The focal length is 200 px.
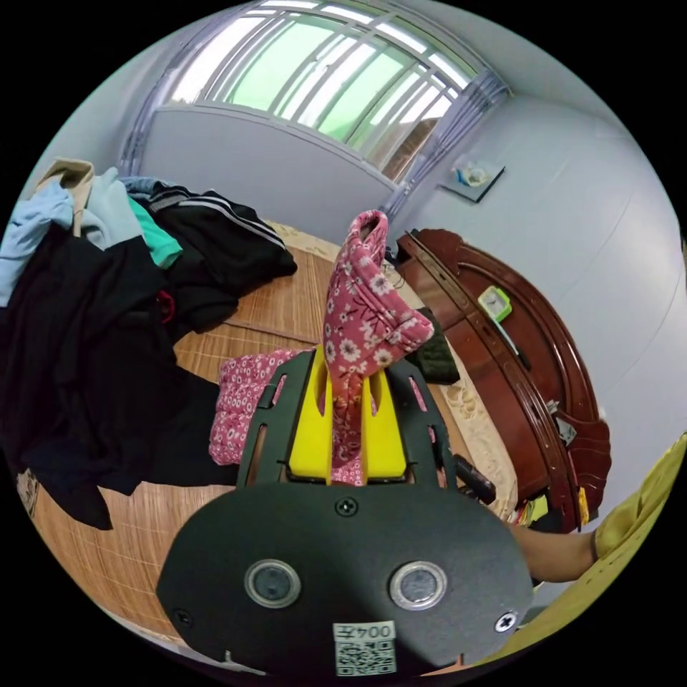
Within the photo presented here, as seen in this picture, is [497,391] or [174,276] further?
[497,391]

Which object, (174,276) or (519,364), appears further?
(519,364)

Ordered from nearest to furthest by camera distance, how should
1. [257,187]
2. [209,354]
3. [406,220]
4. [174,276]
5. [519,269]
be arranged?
1. [174,276]
2. [209,354]
3. [519,269]
4. [257,187]
5. [406,220]

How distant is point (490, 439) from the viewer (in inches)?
28.90

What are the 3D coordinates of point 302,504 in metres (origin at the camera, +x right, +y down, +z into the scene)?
(-0.012, 0.043, 0.046)

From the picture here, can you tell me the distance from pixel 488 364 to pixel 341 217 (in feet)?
5.668

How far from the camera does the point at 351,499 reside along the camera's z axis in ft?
0.158

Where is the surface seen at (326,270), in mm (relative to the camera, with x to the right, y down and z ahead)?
(-92, -400, 969)

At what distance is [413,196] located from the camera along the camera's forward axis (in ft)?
5.105

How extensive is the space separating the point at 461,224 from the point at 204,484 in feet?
6.668

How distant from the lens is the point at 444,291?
1222mm

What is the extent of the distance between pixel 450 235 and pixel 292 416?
1.847 m

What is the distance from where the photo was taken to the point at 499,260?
1068 mm

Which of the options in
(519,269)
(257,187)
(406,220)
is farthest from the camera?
(406,220)

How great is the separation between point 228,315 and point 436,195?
2114 millimetres

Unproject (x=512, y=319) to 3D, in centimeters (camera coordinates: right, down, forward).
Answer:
(102.7, -18.5, 97.8)

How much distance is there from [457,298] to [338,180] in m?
1.396

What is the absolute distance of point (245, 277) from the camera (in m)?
0.498

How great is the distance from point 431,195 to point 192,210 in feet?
6.903

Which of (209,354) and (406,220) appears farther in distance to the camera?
(406,220)

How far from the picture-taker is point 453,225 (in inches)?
53.88

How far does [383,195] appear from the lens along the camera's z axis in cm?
157.3

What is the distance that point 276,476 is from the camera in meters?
0.058
